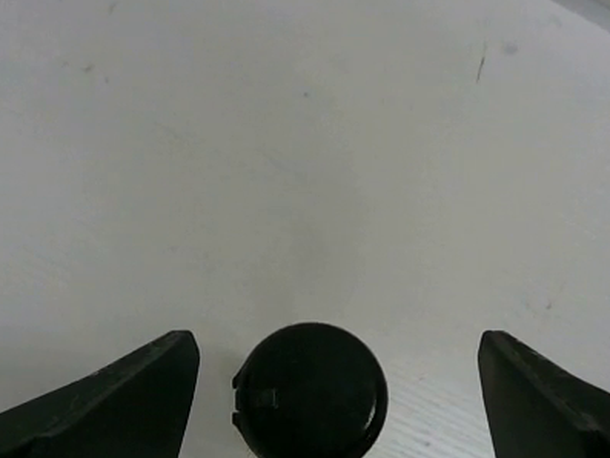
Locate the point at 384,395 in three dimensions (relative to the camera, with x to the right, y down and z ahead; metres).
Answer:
(0.022, 0.046, 0.160)

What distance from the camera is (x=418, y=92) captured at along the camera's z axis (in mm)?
314

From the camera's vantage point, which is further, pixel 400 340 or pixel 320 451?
pixel 400 340

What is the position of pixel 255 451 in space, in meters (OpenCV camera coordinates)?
(-0.013, 0.058, 0.153)

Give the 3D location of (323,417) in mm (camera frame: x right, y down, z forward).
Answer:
(5, 49, 154)

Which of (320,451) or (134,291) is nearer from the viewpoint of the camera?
(320,451)

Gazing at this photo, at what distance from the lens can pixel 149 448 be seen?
117 millimetres

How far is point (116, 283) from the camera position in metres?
0.266

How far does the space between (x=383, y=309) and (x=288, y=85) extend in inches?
4.81

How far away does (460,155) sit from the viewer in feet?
0.998

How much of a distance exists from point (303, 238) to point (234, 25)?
118 mm

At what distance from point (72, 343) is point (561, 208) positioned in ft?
0.791

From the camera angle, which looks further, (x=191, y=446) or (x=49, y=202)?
(x=49, y=202)

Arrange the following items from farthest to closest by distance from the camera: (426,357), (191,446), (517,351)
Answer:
1. (426,357)
2. (191,446)
3. (517,351)

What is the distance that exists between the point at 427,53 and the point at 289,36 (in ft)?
0.241

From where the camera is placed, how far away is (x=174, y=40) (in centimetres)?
31.0

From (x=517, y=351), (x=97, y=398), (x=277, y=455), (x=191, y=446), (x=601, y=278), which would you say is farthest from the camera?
(x=601, y=278)

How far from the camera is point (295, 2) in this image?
0.325 m

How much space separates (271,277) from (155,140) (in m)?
0.085

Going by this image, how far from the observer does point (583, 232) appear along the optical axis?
29.7cm

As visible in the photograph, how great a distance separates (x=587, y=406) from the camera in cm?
8.8

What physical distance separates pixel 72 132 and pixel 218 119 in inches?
2.62

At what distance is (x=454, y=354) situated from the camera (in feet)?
0.883
